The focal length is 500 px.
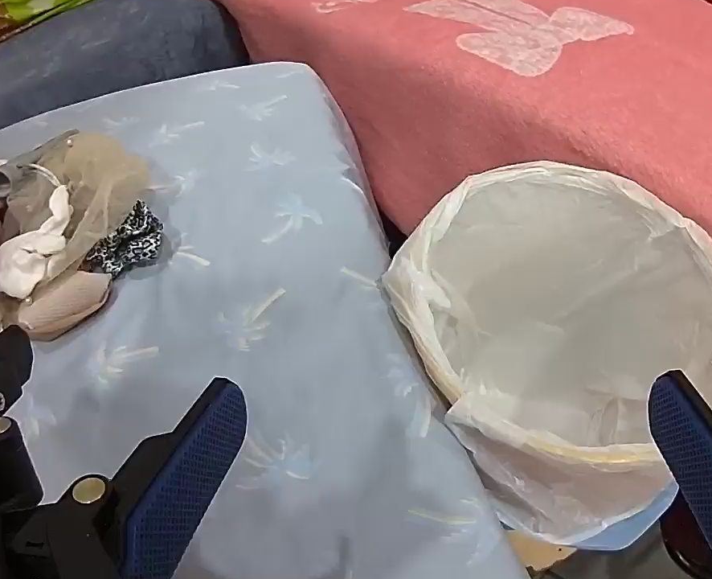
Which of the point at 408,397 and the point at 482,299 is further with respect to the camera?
the point at 482,299

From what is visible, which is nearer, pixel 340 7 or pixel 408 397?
pixel 408 397

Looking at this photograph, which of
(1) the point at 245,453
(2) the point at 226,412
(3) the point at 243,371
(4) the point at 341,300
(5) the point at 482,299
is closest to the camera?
(2) the point at 226,412

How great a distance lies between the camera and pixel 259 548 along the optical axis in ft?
0.724

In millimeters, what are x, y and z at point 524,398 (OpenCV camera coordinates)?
(172, 117, 491)

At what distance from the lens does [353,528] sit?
0.225 meters

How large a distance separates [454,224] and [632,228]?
0.156 meters

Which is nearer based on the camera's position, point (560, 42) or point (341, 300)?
point (341, 300)

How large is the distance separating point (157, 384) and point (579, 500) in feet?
0.837

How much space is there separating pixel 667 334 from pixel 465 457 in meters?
0.236

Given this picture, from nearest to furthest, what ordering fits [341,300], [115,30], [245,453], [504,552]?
1. [504,552]
2. [245,453]
3. [341,300]
4. [115,30]

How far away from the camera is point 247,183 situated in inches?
15.74

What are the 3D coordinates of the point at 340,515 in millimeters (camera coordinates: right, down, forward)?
(-12, 112, 230)

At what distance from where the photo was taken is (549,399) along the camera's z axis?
0.484 meters

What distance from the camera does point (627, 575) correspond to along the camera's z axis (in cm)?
75.7

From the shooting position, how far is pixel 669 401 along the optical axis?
90 millimetres

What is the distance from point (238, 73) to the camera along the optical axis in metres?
0.541

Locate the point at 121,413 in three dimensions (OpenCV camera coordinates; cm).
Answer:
(-14.3, 7.5, 26.9)

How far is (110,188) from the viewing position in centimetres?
32.5

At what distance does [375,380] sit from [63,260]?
0.728ft

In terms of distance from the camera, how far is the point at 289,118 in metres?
0.463

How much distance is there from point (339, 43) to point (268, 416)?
452 mm

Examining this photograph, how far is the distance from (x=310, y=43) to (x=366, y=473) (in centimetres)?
53.7
